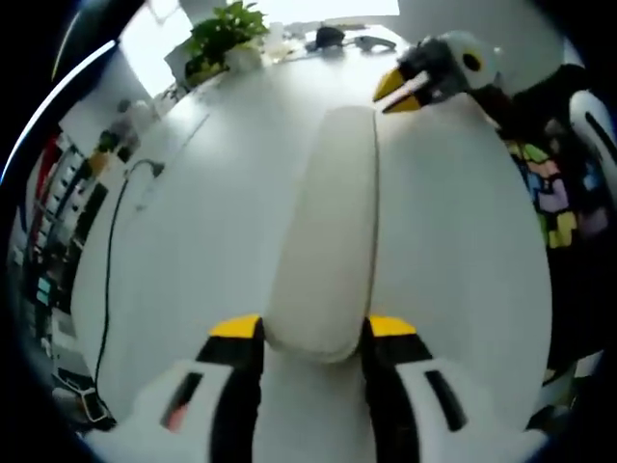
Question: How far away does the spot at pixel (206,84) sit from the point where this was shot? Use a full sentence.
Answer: In camera coordinates, the spot at pixel (206,84) has a depth of 755 millimeters.

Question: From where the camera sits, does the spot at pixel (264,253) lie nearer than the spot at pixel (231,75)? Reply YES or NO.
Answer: YES

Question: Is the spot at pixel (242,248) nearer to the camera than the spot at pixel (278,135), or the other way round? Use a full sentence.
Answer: Comparing the spot at pixel (278,135) and the spot at pixel (242,248), the smaller distance from the camera belongs to the spot at pixel (242,248).

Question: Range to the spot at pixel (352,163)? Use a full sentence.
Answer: In this image, the depth of the spot at pixel (352,163) is roughly 151 millimeters.

